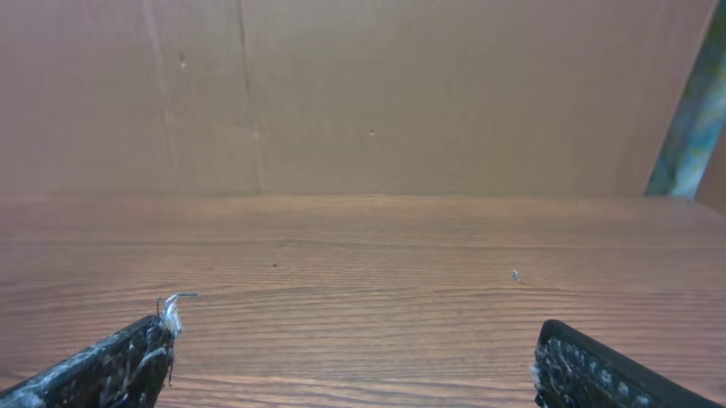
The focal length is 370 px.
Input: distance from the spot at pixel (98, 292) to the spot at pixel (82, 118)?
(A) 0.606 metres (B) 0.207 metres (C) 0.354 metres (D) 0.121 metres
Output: (C) 0.354 metres
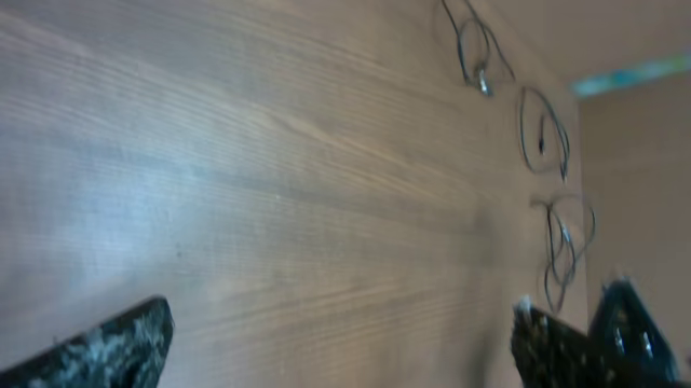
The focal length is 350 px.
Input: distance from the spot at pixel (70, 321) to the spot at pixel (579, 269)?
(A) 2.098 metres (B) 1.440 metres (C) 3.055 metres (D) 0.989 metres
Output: (D) 0.989 metres
